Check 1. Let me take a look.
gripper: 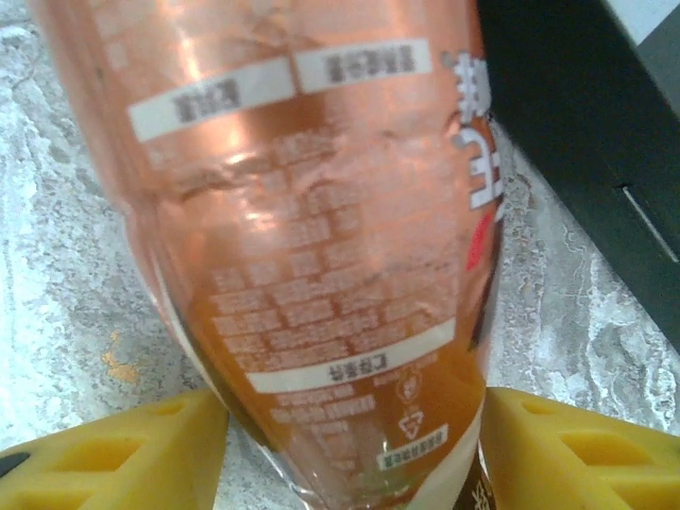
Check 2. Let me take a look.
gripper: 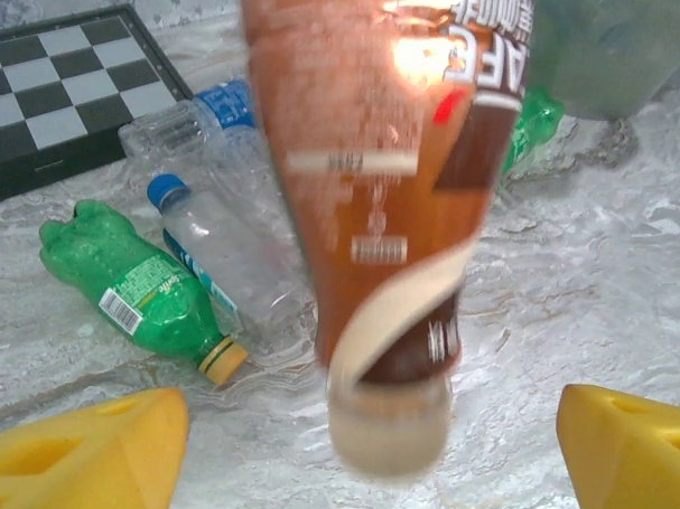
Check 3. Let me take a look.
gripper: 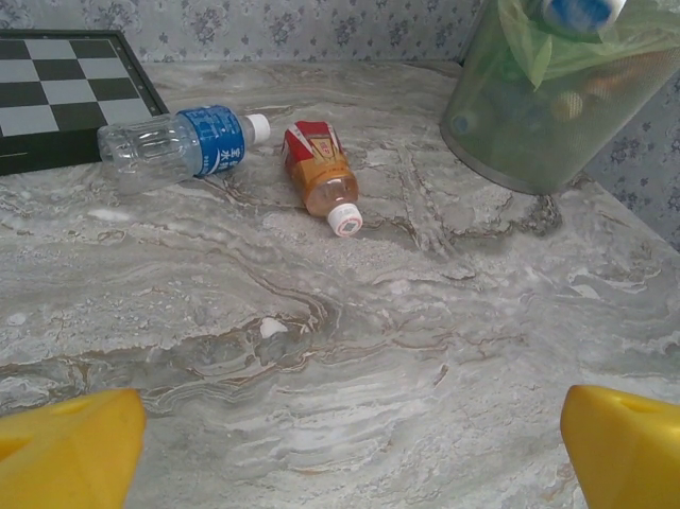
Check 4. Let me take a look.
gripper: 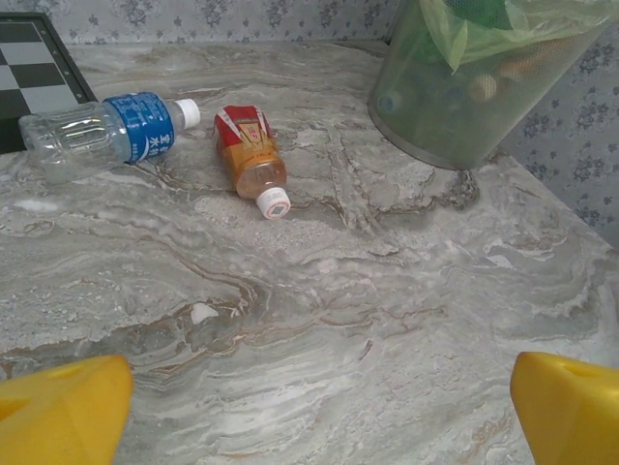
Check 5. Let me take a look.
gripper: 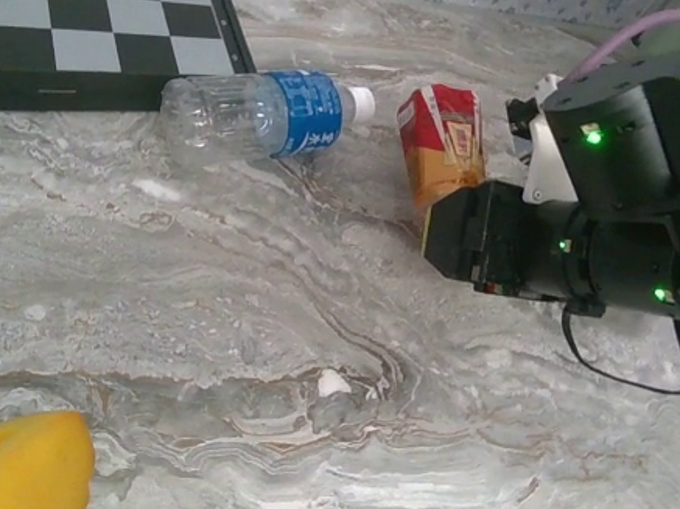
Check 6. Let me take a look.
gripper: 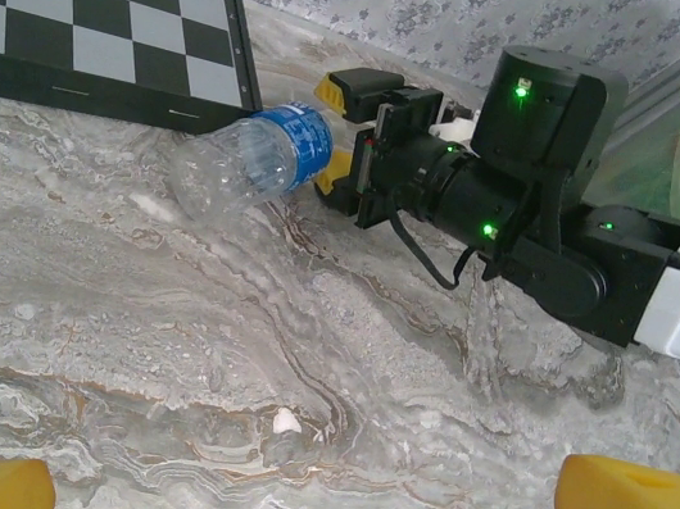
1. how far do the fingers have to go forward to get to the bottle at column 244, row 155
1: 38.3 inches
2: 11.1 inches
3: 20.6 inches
2
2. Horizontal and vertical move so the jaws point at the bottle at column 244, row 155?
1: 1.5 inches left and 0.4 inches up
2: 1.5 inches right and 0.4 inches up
1
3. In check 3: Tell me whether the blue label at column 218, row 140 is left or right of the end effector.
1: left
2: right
1
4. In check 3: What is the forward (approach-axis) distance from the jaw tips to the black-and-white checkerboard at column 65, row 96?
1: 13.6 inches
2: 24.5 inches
1
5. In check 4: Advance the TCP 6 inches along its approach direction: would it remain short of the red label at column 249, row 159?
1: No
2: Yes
2
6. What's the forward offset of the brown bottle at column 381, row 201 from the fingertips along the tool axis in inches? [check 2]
0.4 inches.
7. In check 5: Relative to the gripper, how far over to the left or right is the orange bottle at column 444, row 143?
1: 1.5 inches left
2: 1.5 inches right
2
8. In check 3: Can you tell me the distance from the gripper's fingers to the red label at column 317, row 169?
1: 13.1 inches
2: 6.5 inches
1
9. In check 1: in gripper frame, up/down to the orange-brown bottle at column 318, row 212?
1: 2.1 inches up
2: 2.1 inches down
1
